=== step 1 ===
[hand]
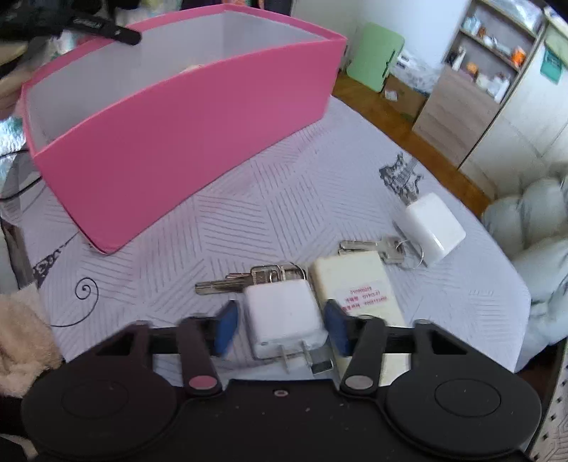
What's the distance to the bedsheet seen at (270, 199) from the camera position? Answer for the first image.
Close to 8.5 inches.

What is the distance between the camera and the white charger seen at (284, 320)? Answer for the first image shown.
Depth: 4.9 inches.

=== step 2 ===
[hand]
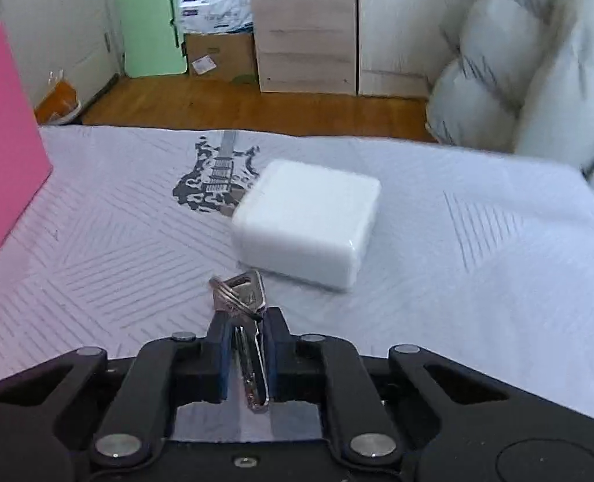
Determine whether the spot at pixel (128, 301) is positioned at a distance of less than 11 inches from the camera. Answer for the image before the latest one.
Yes

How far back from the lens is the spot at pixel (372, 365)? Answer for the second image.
Somewhere near 3.7 inches.

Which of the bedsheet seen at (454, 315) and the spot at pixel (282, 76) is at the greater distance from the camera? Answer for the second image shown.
The farther one is the spot at pixel (282, 76).

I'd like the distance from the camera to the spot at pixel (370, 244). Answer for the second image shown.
The spot at pixel (370, 244) sits about 7.9 inches away.

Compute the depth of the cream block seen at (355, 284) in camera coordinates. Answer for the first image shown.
Estimated at 6.8 inches.

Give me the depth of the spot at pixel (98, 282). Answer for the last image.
It's 7.3 inches away.

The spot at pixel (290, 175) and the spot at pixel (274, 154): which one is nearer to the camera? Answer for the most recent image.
The spot at pixel (290, 175) is the nearer one.

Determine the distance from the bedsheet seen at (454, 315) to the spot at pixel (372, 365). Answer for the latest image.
approx 3.6 inches

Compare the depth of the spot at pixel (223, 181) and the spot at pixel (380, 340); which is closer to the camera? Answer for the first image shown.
The spot at pixel (380, 340) is the nearer one.

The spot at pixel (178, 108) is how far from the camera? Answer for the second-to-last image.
5.1 inches.

